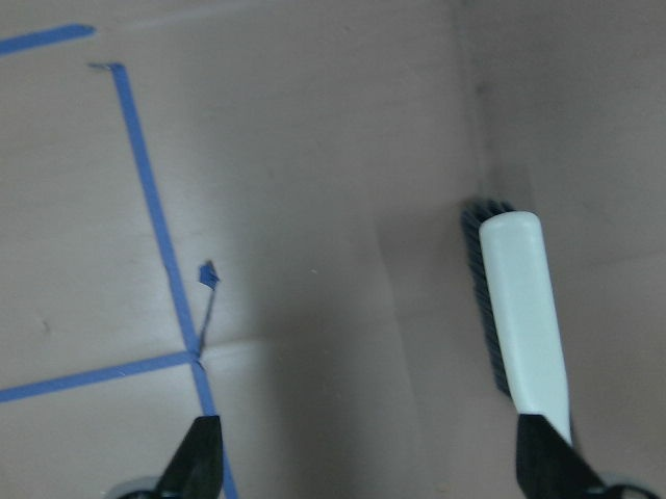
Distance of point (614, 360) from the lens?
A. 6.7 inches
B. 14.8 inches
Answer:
B.
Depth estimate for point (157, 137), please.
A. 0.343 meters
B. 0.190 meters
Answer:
A.
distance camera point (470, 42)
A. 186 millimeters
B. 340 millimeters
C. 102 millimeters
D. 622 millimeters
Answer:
B.
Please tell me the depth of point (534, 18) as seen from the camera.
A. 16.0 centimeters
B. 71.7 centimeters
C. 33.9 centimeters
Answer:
C.
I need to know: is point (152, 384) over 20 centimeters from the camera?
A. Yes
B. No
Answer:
A.
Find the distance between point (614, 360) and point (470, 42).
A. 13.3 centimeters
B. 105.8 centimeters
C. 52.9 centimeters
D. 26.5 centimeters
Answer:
D.
